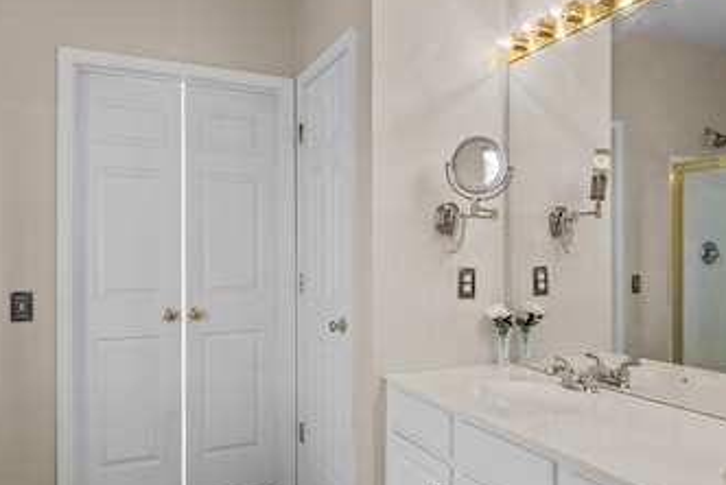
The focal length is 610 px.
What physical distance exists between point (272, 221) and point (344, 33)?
1073mm

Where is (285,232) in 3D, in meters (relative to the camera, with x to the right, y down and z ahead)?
(-0.39, -0.05, 3.14)

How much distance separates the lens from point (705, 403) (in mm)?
1584

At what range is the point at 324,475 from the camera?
2724 mm

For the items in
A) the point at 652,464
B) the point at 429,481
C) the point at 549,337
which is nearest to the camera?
the point at 652,464

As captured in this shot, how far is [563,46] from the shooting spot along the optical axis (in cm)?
218

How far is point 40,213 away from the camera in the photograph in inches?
107

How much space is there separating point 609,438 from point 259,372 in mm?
2082

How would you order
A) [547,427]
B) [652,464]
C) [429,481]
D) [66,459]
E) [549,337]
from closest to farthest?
[652,464] < [547,427] < [429,481] < [549,337] < [66,459]

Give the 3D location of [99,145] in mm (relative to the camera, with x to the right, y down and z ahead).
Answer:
(-1197, -441, 2894)

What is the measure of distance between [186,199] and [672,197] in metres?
2.19

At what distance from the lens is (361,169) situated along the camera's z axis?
2.35m

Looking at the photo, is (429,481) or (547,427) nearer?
(547,427)

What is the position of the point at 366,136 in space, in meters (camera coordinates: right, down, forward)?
(0.02, -0.40, 2.33)

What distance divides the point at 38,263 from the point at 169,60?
3.60 ft

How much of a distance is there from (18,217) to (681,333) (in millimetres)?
2610

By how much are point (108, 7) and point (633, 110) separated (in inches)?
91.9

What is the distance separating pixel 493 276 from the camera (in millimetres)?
2425

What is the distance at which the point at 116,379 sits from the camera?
288 cm

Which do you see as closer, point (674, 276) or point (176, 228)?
point (674, 276)

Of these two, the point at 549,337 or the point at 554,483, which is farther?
the point at 549,337

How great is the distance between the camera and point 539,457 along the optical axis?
1400 millimetres

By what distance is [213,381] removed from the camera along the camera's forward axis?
3049 millimetres
